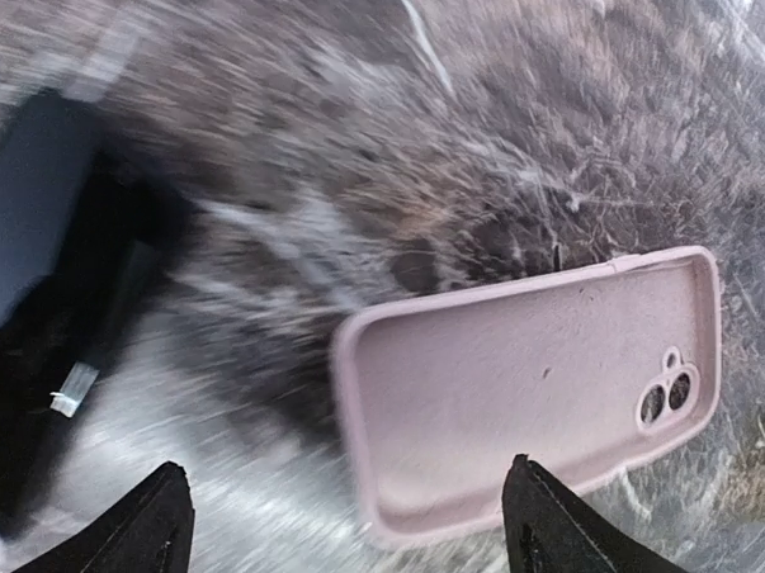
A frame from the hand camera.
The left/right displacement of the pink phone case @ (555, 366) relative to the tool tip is 6.7 cm to the right.
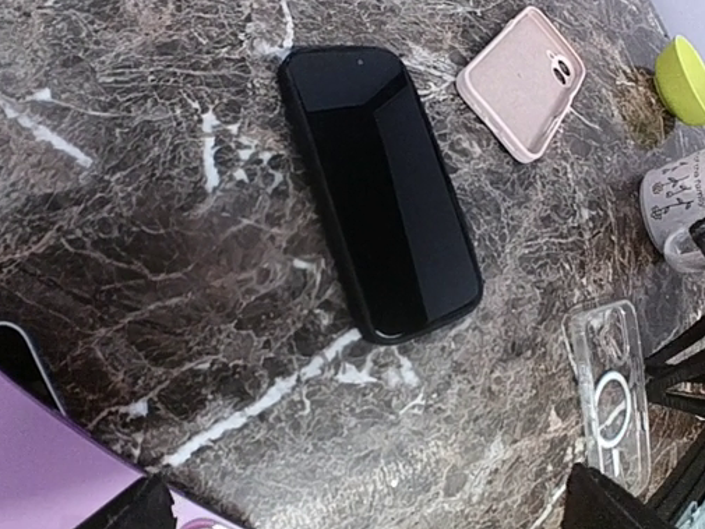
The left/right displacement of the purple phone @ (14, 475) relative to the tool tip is 12.1 cm to the left.
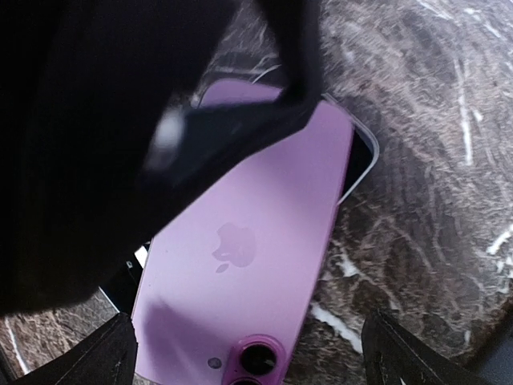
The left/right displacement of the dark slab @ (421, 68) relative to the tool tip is 11.2 cm to the right.
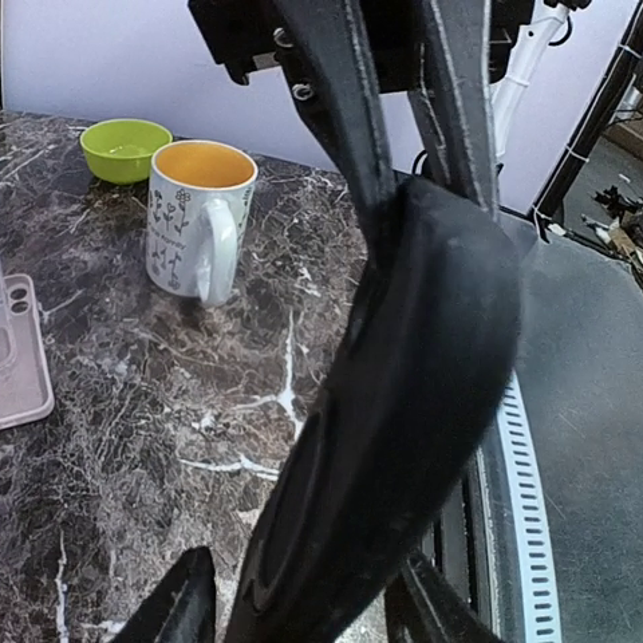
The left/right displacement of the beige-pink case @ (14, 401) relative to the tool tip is 20.6 cm to the left.
